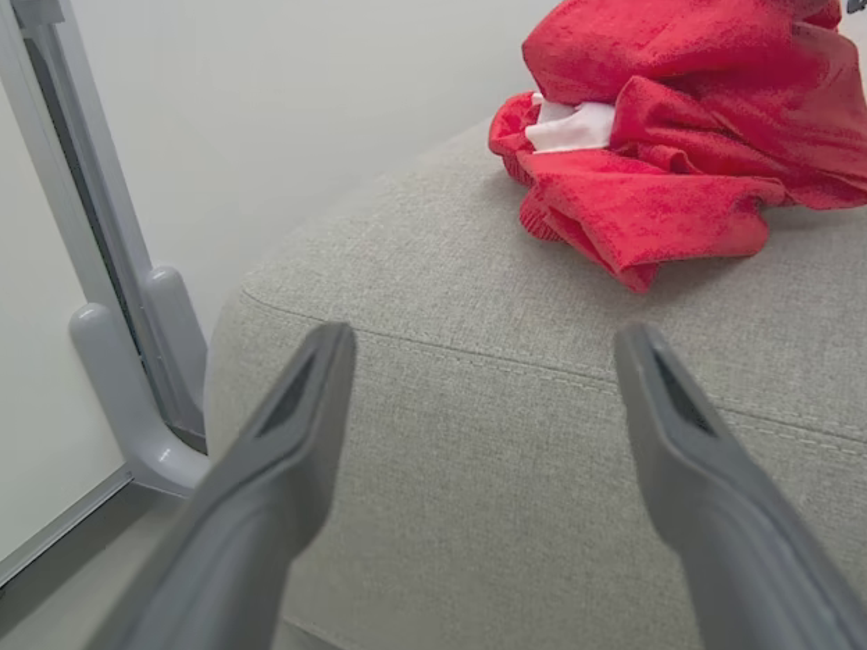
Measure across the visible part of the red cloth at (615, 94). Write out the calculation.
True span ≈ 17.7 cm
Edges: (492, 125), (844, 38)
Span in pixels = √((844 − 492)² + (125 − 38)²) = 363 px
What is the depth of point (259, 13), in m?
0.715
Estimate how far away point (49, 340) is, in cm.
56.8
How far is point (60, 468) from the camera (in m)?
0.593
